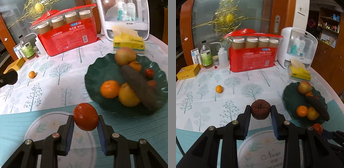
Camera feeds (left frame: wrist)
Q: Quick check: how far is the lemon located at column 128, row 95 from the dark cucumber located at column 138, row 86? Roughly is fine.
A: ~34 millimeters
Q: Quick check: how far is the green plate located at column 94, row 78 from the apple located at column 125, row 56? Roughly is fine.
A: ~113 millimeters
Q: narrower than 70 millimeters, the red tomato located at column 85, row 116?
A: Yes
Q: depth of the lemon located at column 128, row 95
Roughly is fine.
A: I'd estimate 170 millimeters.
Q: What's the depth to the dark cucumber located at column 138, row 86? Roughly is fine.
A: It's about 141 millimeters away.
